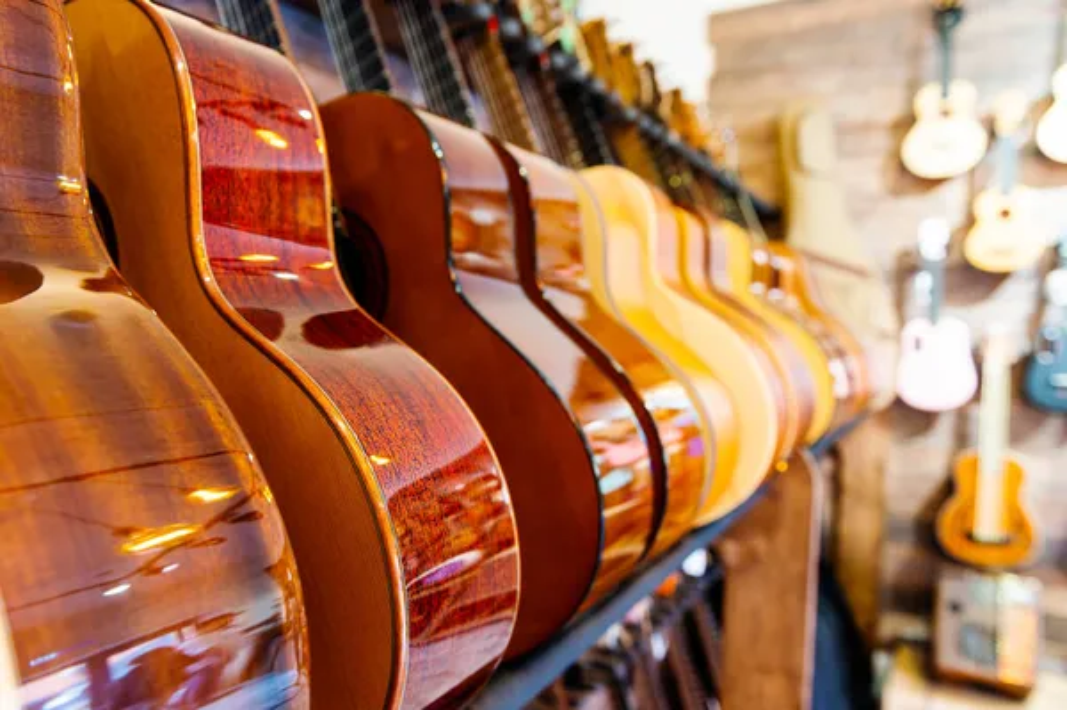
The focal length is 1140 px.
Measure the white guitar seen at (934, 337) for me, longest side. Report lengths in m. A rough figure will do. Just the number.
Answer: 0.5
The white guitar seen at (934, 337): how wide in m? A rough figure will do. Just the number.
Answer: 0.2
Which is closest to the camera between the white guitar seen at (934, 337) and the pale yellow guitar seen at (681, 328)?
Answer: pale yellow guitar
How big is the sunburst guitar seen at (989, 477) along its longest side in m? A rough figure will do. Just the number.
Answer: 0.7
